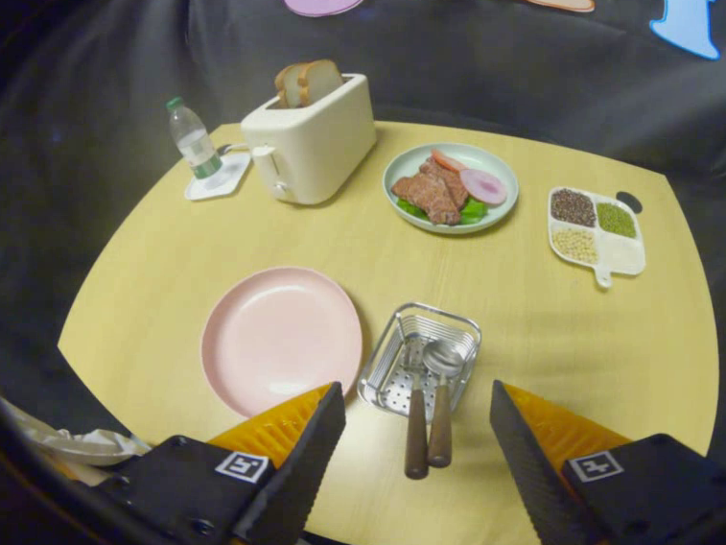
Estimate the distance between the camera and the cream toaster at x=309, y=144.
Around 39 cm

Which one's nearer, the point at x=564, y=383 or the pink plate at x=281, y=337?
The point at x=564, y=383

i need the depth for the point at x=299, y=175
Around 42 cm

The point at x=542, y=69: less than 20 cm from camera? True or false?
False

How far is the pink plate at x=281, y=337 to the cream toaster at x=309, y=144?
Around 28 cm

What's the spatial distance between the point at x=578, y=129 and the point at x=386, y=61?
Around 46 cm

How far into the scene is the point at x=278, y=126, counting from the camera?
Around 36 cm

